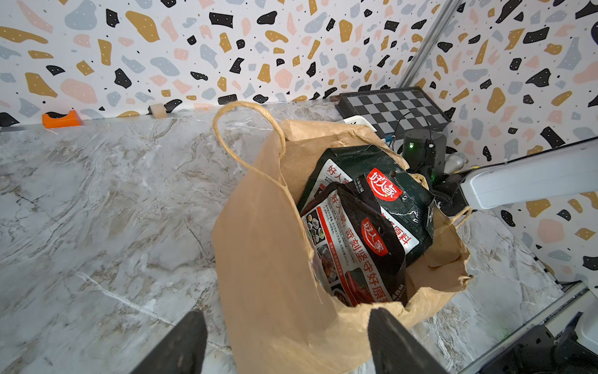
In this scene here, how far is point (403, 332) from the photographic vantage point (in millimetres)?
76

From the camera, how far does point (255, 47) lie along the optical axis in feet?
1.92

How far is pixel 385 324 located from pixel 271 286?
14.6 cm

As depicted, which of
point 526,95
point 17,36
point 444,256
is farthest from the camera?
point 526,95

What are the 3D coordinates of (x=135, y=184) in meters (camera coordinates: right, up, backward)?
(-0.340, 0.005, -0.457)

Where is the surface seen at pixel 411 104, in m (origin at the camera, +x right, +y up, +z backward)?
(0.377, 0.260, -0.794)

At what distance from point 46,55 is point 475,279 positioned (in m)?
0.99

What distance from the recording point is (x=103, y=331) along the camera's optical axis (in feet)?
1.06

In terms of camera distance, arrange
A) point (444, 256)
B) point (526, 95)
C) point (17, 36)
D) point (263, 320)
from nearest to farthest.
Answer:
point (263, 320), point (444, 256), point (17, 36), point (526, 95)

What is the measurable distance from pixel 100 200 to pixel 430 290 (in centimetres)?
54.7

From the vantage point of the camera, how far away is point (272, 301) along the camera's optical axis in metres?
0.21

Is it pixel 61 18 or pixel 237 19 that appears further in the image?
pixel 237 19

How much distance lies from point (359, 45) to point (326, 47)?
11.6 cm

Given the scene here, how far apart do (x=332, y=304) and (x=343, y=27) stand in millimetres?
707

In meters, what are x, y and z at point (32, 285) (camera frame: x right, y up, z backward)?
(-0.414, -0.142, -0.331)

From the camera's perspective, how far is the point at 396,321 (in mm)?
81

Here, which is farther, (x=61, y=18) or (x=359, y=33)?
(x=359, y=33)

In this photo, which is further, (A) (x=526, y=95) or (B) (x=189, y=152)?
(A) (x=526, y=95)

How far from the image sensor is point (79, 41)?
428 millimetres

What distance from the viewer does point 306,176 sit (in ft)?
1.22

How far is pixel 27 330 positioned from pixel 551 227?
1.11m

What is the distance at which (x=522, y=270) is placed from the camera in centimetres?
57.4

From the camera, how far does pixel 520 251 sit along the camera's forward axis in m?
0.61
